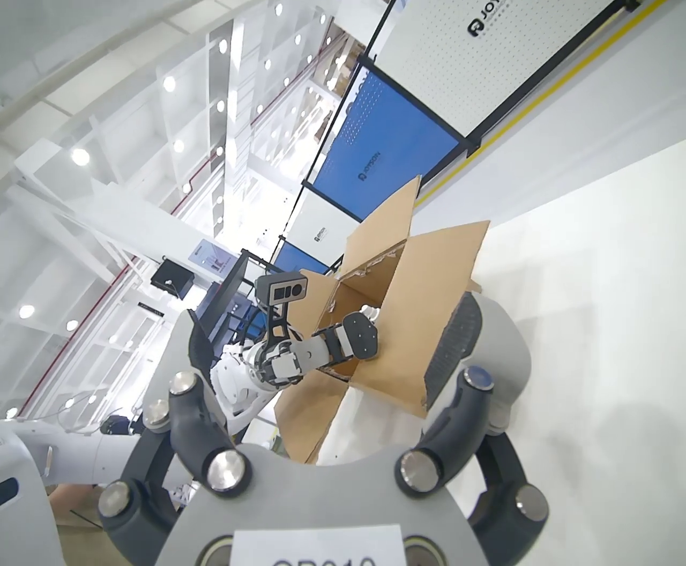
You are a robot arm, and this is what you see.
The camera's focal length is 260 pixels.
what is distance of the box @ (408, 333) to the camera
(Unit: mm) 316 mm
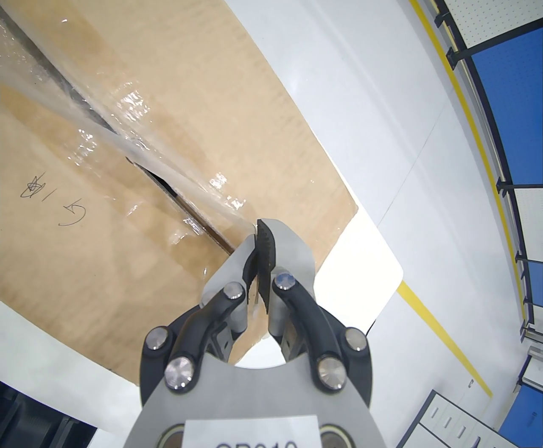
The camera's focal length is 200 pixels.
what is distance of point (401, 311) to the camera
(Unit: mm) 1479 mm
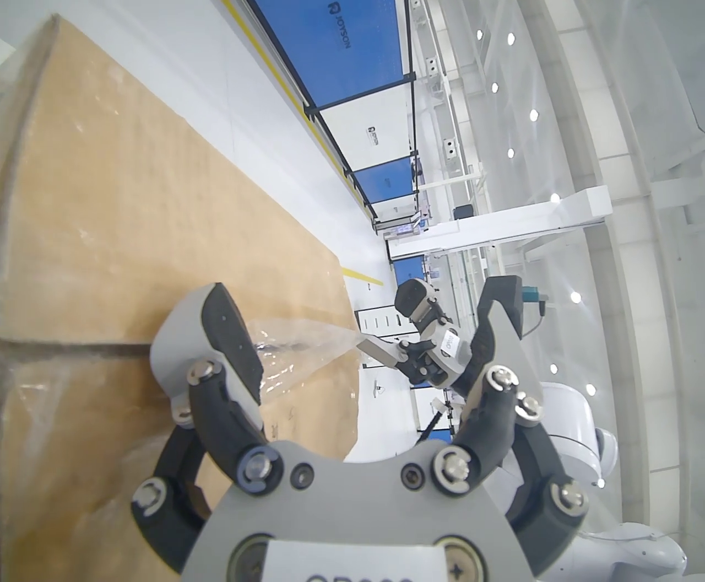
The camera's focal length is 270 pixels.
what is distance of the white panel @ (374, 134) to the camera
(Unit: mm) 3102 mm
